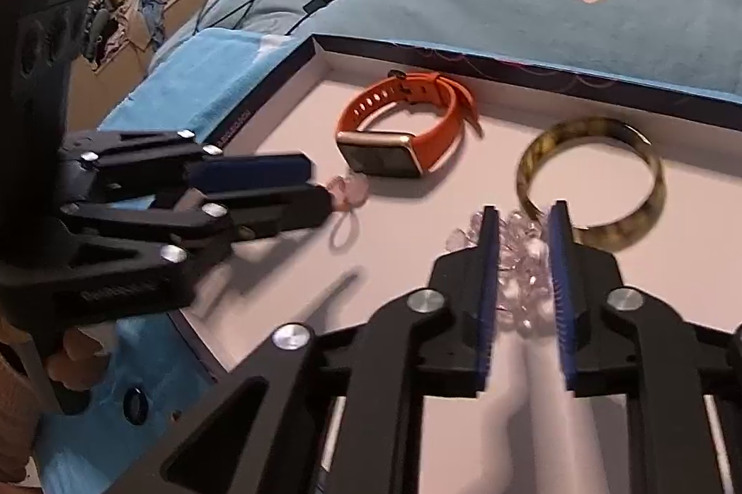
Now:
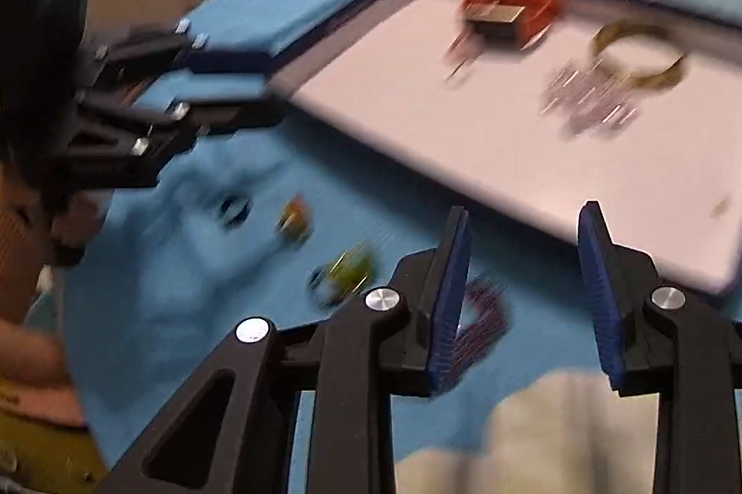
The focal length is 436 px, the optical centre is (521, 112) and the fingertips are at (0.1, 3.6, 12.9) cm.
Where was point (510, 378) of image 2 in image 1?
out of view
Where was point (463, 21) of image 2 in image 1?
[345, 144]
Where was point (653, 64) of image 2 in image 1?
[616, 204]
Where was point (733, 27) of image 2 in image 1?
[734, 117]
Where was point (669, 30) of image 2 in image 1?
[636, 125]
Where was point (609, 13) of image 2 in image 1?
[545, 106]
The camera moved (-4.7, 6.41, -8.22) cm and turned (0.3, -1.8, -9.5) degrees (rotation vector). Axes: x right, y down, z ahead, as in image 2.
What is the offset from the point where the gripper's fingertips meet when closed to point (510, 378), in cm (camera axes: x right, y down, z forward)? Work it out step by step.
In image 1: out of view, so can't triangulate
Estimated depth ≈ 14.2 cm
Right of the camera ≈ -0.4 cm
Down from the camera ≈ 10.1 cm
From the fingertips = (right, down, depth) − fingertips = (-0.4, 10.1, 14.2) − (0.1, 3.6, 12.9) = (-0.5, 6.5, 1.3) cm
Between the fingers? no
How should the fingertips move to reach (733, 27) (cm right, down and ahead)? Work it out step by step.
In image 1: (734, 117)
Lens distortion: too large to triangulate
Estimated depth ≈ 25.4 cm
Right of the camera ≈ 13.7 cm
Down from the camera ≈ -5.5 cm
From the fingertips = (right, down, depth) − fingertips = (13.7, -5.5, 25.4) − (0.1, 3.6, 12.9) = (13.6, -9.1, 12.5) cm
Between the fingers? no
